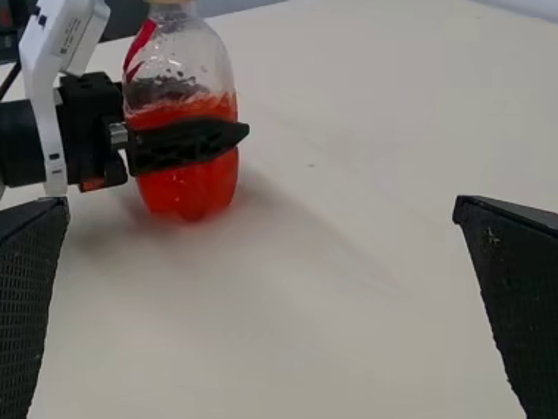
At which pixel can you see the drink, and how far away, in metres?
(185,174), 0.359 metres

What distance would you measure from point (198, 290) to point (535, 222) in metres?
0.27

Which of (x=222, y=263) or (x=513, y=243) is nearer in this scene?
(x=513, y=243)

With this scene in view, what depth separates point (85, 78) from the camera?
1.054 ft

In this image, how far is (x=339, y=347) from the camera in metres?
0.30

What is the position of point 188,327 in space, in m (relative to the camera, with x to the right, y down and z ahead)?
(-0.049, 0.063, 0.313)

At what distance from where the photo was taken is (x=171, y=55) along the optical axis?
1.072ft

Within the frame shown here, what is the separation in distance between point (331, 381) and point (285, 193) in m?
0.16

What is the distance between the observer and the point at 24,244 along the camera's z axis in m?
0.08

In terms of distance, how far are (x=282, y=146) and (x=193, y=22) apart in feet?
0.52

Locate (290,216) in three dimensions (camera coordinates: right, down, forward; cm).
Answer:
(0.7, 0.5, 39.2)

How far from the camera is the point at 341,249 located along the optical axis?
1.208 ft

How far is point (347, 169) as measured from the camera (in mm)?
442

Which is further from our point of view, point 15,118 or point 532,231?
point 15,118

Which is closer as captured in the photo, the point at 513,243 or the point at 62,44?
the point at 513,243

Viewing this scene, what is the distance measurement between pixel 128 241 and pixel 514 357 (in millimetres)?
302

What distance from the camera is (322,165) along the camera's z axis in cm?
44.6

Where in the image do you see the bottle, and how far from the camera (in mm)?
(178, 99), 333 mm

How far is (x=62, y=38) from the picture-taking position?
0.28 metres
